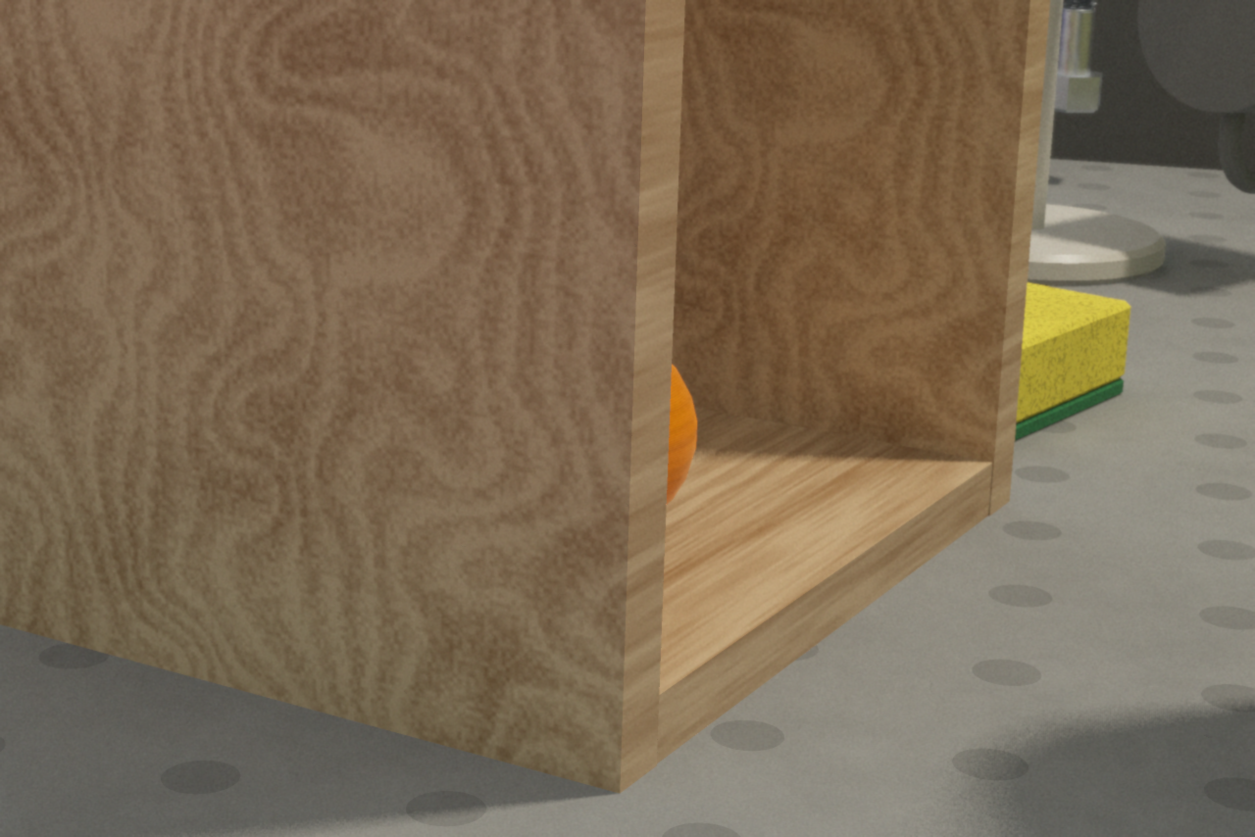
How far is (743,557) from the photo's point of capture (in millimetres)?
655

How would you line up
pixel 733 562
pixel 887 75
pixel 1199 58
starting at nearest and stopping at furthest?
pixel 733 562
pixel 887 75
pixel 1199 58

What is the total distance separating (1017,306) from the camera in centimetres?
74.0

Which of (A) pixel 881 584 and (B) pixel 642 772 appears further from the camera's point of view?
(A) pixel 881 584

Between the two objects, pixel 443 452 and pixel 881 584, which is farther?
pixel 881 584

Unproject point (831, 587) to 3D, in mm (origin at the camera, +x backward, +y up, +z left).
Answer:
(-645, -46, -56)

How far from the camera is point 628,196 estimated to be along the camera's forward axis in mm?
511

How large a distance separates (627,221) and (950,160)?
0.241 m

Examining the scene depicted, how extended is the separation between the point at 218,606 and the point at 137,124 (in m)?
0.122

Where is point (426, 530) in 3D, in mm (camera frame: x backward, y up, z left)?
(-559, -26, 47)

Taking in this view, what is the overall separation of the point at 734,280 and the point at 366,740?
0.840 feet

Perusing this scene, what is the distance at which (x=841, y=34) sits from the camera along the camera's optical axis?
737 millimetres

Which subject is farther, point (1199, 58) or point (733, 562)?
point (1199, 58)

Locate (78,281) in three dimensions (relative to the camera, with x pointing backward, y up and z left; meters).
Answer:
(-0.595, 0.034, 0.138)

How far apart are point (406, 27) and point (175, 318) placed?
0.336 ft

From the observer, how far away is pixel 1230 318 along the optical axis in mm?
1015

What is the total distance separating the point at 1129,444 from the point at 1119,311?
0.067m

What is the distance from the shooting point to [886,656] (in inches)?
25.03

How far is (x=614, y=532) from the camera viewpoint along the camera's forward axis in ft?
1.751

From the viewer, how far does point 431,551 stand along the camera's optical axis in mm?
560

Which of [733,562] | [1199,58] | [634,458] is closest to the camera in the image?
[634,458]

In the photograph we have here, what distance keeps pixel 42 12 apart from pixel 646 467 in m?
0.189

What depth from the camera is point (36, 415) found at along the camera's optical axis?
2.011 ft
